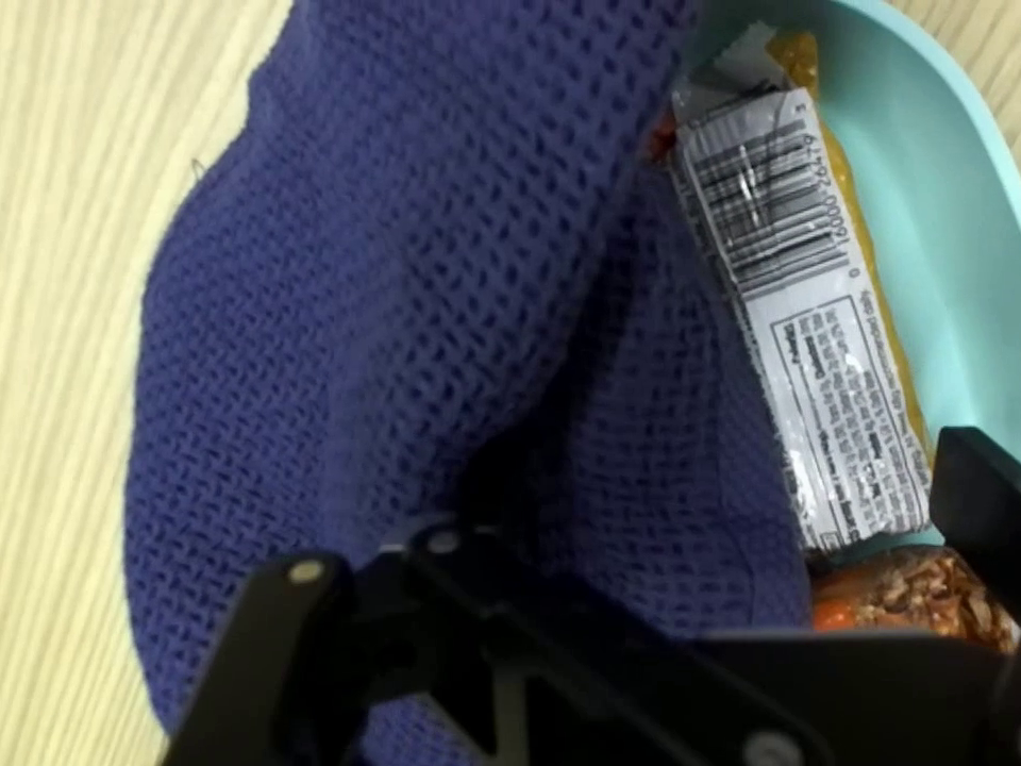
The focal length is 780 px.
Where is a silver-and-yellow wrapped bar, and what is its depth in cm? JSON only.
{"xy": [817, 351], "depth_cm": 16.7}
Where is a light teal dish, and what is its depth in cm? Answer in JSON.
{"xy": [987, 213], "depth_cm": 16.7}
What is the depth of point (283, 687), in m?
0.08
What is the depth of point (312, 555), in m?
0.11
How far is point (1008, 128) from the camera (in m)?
0.18
